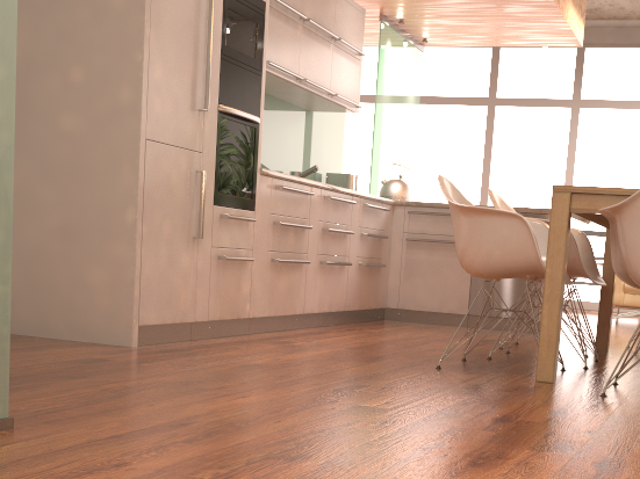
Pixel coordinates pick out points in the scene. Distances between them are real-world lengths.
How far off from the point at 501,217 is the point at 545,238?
559 millimetres

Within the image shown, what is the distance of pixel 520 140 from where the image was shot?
496 inches

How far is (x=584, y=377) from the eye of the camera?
14.7 feet

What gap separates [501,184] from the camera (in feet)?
41.5

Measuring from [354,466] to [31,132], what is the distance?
3006 millimetres

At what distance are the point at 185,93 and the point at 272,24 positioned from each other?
1.72m

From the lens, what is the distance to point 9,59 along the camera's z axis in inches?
96.3

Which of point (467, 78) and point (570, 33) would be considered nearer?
point (570, 33)

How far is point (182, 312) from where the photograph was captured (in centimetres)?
493

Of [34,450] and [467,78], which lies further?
[467,78]

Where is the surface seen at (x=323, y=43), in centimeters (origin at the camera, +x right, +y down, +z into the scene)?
(3, -130, 720)

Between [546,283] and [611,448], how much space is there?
1575mm

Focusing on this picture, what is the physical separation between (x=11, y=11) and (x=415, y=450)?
137cm

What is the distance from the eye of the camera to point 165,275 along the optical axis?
188 inches

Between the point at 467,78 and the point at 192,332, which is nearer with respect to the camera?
the point at 192,332

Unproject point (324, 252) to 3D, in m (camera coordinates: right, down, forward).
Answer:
(0.03, 0.08, 6.55)

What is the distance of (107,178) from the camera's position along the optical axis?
4.60 m

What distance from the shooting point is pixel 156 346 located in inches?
183

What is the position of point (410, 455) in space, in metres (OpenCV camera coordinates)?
(0.22, 0.52, 2.42)

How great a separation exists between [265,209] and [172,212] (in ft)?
3.24

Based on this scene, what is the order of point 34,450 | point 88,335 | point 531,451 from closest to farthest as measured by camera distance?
point 34,450, point 531,451, point 88,335

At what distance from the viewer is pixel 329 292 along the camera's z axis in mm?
6663

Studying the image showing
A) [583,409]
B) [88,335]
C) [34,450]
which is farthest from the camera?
[88,335]
